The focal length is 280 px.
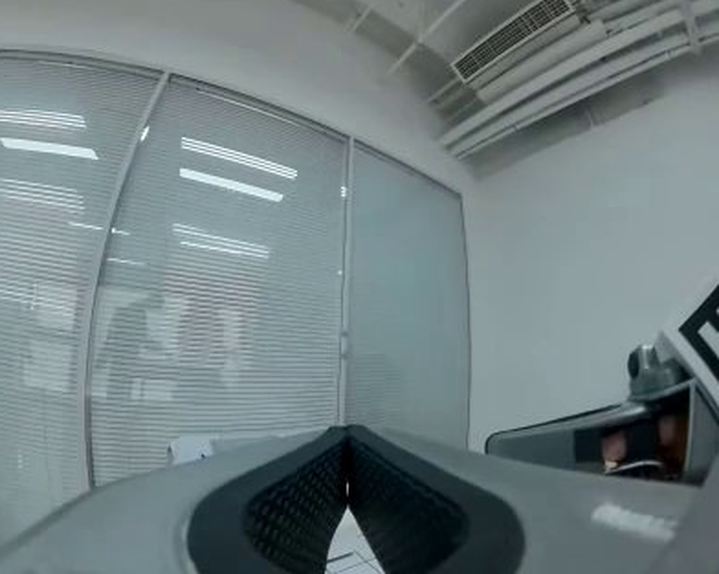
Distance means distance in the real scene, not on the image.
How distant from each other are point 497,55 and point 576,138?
2.605 ft

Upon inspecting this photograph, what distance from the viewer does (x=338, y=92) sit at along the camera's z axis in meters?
1.57

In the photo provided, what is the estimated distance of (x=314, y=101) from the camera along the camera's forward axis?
1454 millimetres

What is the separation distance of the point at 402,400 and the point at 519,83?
222.8 centimetres

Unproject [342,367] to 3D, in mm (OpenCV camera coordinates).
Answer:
(-83, 385, 1283)

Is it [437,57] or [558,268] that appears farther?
[437,57]

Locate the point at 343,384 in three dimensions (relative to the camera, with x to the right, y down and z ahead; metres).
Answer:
(-0.073, 0.462, 1.267)

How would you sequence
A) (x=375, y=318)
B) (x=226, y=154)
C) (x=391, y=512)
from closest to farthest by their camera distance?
(x=391, y=512)
(x=226, y=154)
(x=375, y=318)

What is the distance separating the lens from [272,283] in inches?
46.18

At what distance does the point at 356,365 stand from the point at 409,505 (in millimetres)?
1301

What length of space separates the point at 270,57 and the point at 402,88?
109.9cm

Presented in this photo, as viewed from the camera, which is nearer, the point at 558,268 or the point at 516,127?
the point at 558,268

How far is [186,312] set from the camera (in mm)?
962

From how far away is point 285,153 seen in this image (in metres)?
1.31

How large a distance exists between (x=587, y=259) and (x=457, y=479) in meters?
1.92

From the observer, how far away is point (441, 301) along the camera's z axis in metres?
1.74

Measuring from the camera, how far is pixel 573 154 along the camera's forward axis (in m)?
1.56

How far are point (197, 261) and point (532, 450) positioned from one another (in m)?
1.18

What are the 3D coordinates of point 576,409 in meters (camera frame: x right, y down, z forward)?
(1.241, 0.694, 1.268)

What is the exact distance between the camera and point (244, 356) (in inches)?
41.60

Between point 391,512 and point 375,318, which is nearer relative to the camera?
point 391,512

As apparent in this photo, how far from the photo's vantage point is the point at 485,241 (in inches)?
79.69

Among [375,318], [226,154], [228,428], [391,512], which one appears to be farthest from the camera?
[375,318]
